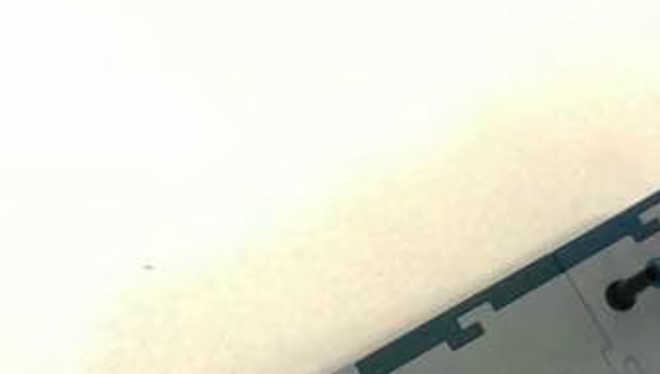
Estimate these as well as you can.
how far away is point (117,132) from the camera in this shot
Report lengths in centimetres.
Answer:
Maybe 43.6 centimetres.
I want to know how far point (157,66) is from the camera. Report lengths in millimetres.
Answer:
It's 452 millimetres away.
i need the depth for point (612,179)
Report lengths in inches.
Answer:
18.2 inches from the camera.
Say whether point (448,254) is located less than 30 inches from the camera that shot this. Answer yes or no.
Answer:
Yes
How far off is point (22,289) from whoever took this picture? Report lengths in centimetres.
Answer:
The depth is 40.1 centimetres.
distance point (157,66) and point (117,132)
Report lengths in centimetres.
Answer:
~4.2 centimetres
